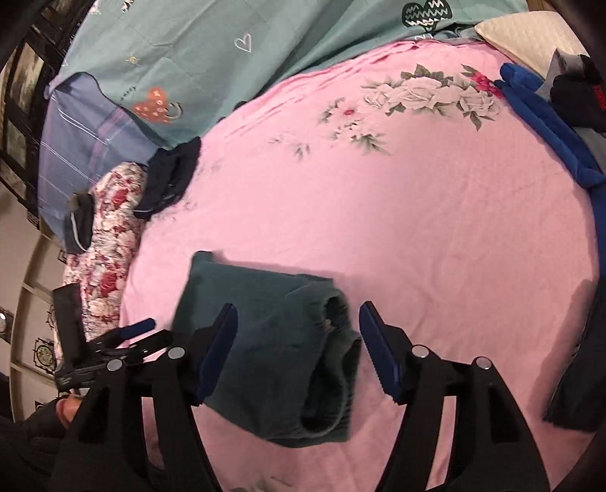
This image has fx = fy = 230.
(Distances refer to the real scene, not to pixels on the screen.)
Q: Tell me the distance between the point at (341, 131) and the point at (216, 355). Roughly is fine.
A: 325 millimetres
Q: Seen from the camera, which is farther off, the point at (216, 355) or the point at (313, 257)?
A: the point at (313, 257)
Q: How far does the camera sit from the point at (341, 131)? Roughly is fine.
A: 308 millimetres
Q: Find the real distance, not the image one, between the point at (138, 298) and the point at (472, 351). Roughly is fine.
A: 592 millimetres
